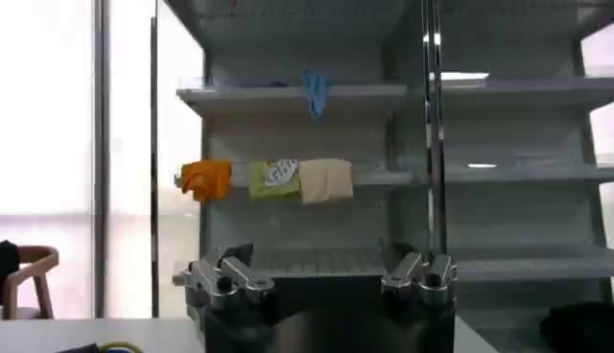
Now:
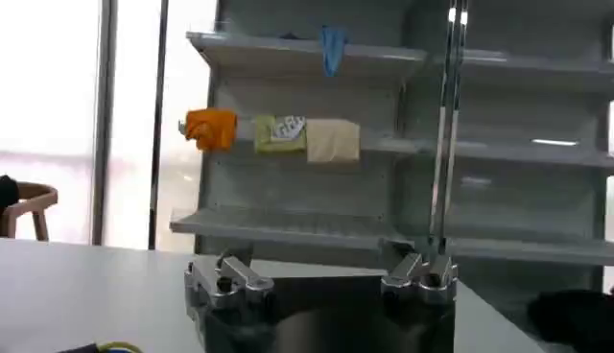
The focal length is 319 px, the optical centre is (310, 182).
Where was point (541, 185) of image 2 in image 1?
[536, 200]
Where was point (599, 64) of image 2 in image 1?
[574, 81]
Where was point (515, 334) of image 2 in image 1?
out of view
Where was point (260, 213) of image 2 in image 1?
[262, 256]
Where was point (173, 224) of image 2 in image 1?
[175, 278]
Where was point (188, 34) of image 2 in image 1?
[178, 91]
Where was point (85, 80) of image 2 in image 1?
[82, 140]
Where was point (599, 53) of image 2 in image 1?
[572, 68]
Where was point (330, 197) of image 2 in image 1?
[330, 232]
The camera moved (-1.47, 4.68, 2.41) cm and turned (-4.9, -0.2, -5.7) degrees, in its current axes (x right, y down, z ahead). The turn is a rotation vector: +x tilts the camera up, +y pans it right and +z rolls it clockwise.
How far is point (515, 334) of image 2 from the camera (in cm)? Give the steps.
In image 1: out of view, so can't triangulate
Depth: about 41.4 cm
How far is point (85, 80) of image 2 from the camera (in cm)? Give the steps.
In image 1: (82, 140)
Lens distortion: small
With the camera's turn undone = (82, 140) rotated by (4.9, 0.2, 5.7) degrees = (86, 89)
Parallax in y = 89 - 80 = 9 px, too small to triangulate
Depth: about 179.9 cm
